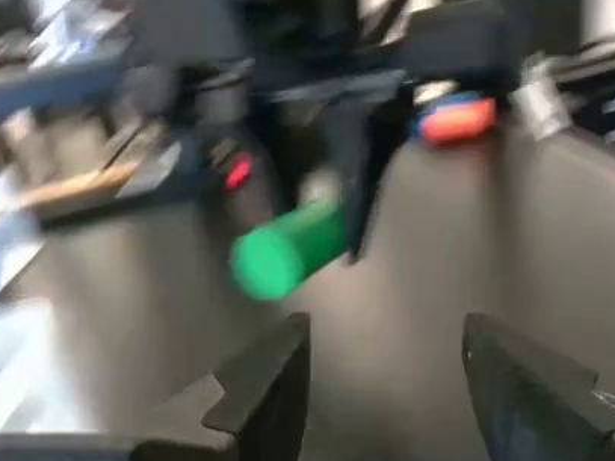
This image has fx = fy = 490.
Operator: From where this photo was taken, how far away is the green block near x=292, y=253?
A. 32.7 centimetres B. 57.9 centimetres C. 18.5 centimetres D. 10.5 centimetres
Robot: C
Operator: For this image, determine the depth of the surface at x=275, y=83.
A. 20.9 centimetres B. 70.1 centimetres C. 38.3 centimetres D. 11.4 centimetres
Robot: A
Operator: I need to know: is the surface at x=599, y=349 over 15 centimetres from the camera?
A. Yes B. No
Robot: A
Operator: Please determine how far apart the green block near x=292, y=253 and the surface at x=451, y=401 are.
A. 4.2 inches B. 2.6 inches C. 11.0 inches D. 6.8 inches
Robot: A
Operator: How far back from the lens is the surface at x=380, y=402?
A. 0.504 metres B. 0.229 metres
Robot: B
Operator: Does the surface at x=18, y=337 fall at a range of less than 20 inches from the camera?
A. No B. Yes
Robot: B
